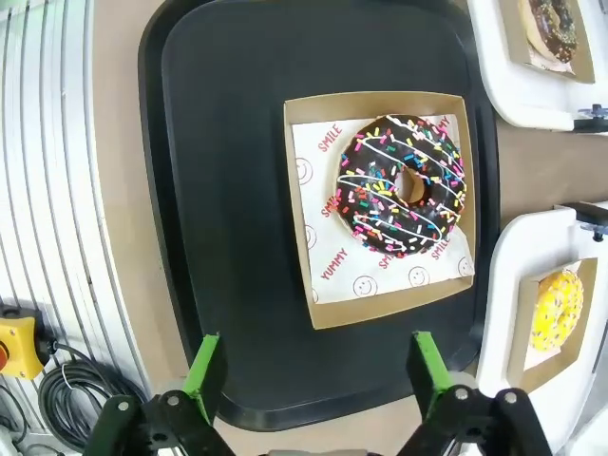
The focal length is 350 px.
Query: Where in the image can you see the black tray?
Result: (229,190)
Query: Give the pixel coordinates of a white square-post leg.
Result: White square-post leg not visible
